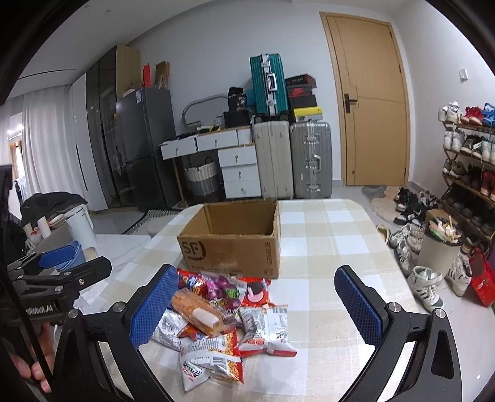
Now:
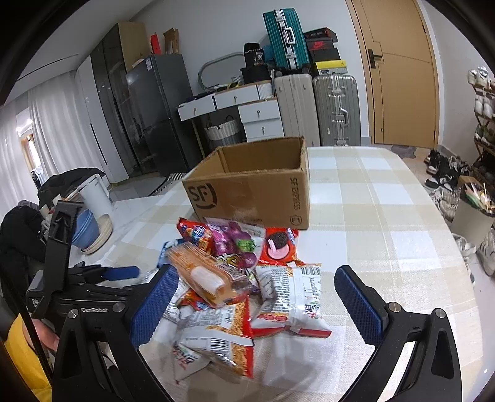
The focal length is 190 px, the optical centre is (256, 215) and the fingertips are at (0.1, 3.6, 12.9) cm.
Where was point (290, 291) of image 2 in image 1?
[265, 325]
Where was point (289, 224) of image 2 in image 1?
[263, 274]
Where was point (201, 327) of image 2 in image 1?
[204, 350]
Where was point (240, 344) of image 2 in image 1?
[232, 361]
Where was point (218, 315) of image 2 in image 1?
[215, 342]
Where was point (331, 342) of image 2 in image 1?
[297, 360]
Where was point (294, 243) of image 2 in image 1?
[267, 290]
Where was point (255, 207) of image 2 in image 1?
[236, 261]
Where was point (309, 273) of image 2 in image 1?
[279, 312]
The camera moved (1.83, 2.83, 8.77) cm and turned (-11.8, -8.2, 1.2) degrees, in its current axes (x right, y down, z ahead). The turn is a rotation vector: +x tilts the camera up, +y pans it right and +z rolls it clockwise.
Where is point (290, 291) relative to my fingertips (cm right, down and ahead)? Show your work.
Same point in image 1: (265, 325)
Lens distortion: too large to triangulate
Depth by eye ≈ 18.6 cm
Right of the camera ≈ 3.6 cm
Down from the camera ≈ 8.1 cm
From the fingertips = (right, down, depth) − fingertips = (3.6, 8.1, 18.6) − (0.1, 3.6, 12.9) = (3.5, 4.5, 5.7) cm
Between the fingers? no
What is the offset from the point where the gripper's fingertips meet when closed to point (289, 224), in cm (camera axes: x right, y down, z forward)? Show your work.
Same point in image 1: (263, 274)
Lens distortion: too large to triangulate
Depth by eye ≈ 31.5 cm
Right of the camera = (x − centre x) × depth ÷ focal length = (289 − 256) × 31.5 ÷ 190 = 5.5 cm
Down from the camera = (y − centre y) × depth ÷ focal length = (224 − 215) × 31.5 ÷ 190 = 1.5 cm
From the fingertips = (right, down, depth) − fingertips = (5.5, 1.5, 31.5) − (0.1, 3.6, 12.9) = (5.4, -2.1, 18.6) cm
Between the fingers? no
